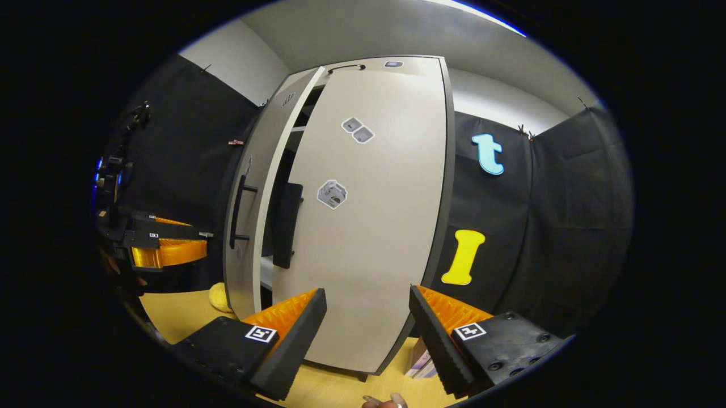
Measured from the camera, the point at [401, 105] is 300 millimetres away.
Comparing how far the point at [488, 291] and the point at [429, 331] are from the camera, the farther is the point at [488, 291].
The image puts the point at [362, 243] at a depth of 295 millimetres.
